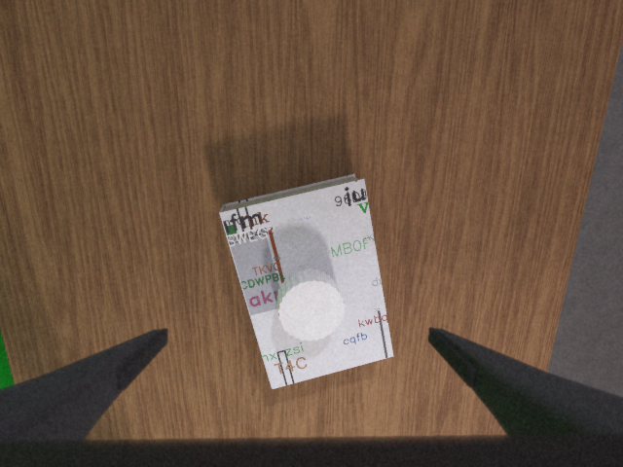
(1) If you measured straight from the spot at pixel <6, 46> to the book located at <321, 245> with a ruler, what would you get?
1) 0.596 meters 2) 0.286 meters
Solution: 2
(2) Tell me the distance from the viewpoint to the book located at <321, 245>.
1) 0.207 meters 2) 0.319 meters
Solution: 2
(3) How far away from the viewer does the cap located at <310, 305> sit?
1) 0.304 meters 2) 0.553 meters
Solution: 1
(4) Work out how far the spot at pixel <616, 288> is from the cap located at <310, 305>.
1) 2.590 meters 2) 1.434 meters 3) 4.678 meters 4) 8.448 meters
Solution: 2
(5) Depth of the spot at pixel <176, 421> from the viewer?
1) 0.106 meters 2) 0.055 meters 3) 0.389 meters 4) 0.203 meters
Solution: 3
